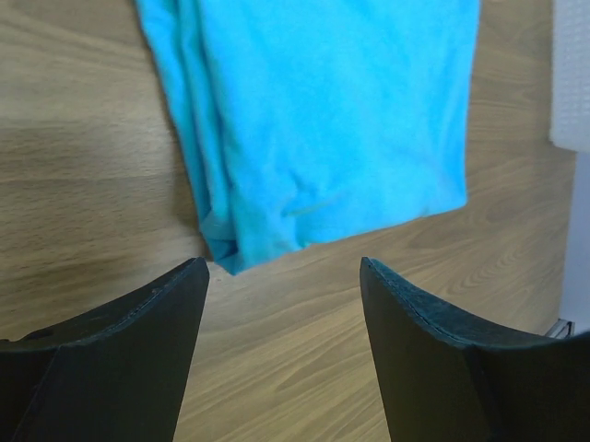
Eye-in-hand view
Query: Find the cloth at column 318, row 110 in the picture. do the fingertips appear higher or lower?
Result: Lower
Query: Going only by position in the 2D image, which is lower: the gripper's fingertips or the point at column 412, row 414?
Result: The point at column 412, row 414
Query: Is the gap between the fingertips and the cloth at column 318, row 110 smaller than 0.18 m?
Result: Yes
